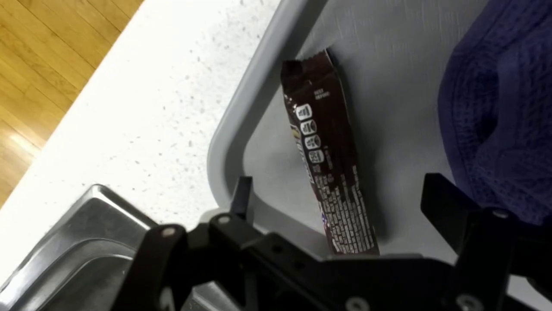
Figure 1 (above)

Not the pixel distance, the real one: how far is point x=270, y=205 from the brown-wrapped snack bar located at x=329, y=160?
Close to 2.8 inches.

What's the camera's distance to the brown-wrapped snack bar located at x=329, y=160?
I'd say 6.7 inches.

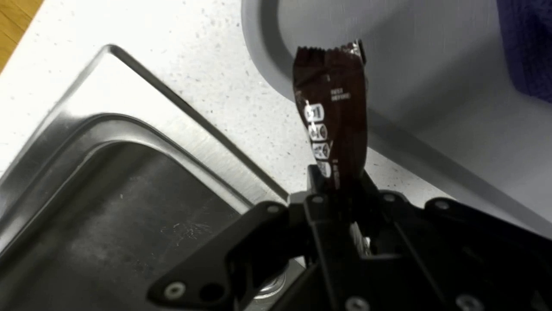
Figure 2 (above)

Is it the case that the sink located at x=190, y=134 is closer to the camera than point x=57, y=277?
Yes

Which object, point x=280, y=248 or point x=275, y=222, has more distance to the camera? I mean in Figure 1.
Point x=275, y=222, it's more distant.

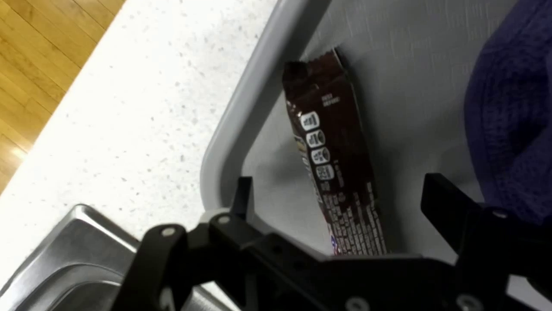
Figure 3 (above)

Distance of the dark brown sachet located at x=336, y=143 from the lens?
It's roughly 5.6 inches from the lens.

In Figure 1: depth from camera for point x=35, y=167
Point x=35, y=167 sits about 9.3 inches away.

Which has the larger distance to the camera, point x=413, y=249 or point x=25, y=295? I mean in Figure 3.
I think point x=25, y=295.

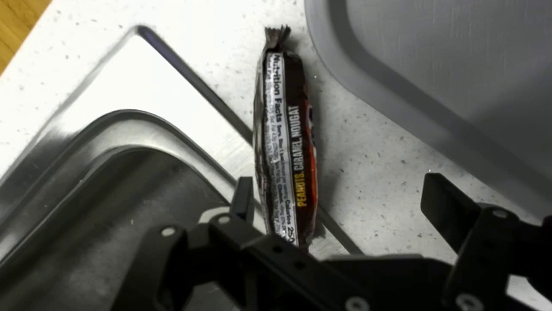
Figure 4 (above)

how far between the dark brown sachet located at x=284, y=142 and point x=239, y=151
Roughly 1.7 inches in a straight line.

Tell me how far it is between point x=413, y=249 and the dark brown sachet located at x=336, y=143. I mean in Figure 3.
Just about 3.8 inches.

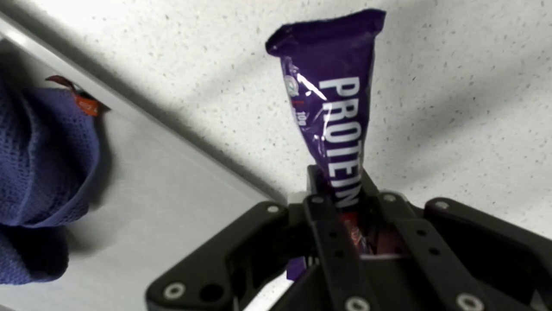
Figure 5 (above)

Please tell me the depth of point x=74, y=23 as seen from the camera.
Approximately 7.9 inches.

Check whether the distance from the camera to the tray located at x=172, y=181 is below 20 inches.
Yes

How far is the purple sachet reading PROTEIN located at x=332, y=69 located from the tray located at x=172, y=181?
Roughly 7.3 inches in a straight line.

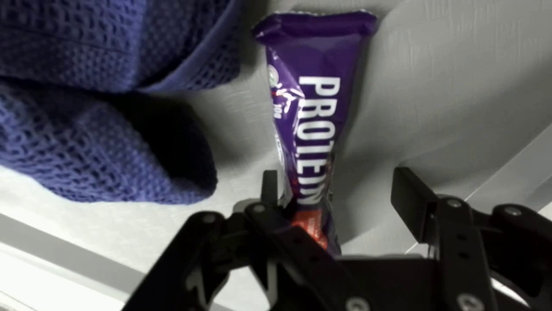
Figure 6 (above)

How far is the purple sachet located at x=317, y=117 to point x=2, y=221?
~9.2 inches

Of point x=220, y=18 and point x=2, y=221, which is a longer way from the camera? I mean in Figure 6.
Point x=2, y=221, I'd say.

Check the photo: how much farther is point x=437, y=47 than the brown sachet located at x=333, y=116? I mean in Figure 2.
2.9 inches farther.

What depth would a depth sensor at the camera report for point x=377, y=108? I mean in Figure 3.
About 6.4 inches from the camera.

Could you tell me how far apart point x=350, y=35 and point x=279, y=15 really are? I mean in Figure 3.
1.4 inches

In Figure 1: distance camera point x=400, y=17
That's 6.4 inches.

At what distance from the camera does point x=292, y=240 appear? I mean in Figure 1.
Close to 8.6 inches.

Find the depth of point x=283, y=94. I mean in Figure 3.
The depth is 6.5 inches.

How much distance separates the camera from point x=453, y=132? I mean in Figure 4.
About 6.4 inches.

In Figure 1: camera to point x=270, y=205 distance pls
It's roughly 8.8 inches from the lens.

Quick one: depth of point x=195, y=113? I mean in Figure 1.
Roughly 8.0 inches.

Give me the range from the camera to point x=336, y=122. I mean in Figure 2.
It's 5.0 inches away.

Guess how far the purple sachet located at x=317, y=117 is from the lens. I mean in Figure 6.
Approximately 5.2 inches.

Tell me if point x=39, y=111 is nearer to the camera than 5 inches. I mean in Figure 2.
No

